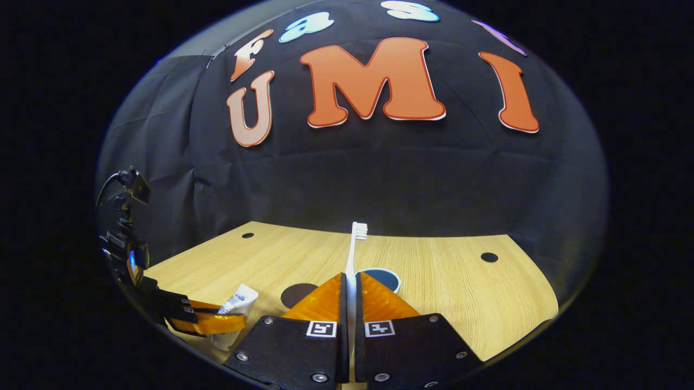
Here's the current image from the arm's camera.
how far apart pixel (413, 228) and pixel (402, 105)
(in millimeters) It comes to 403 mm.
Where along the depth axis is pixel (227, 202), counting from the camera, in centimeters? 69.9 cm or so.
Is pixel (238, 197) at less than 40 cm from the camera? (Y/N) N
